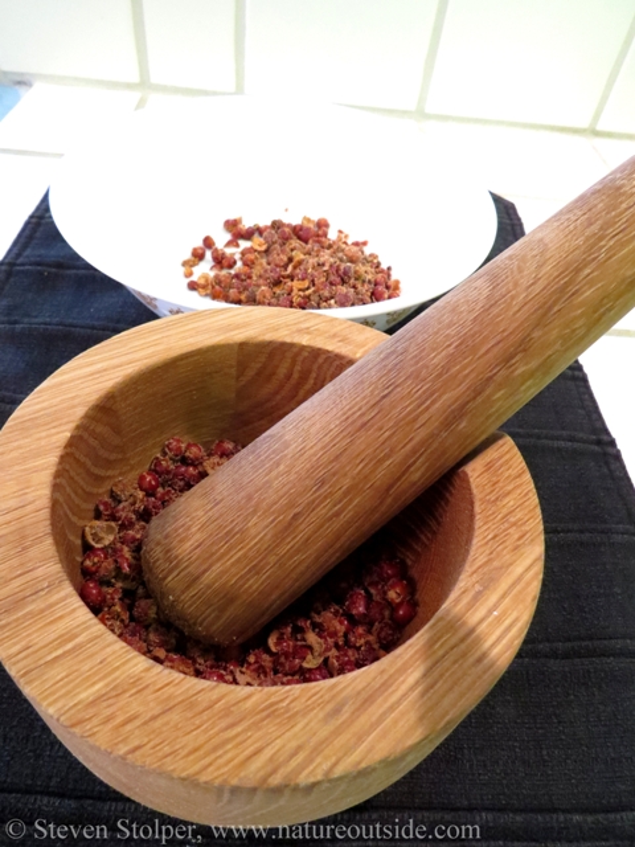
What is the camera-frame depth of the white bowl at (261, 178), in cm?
35.1
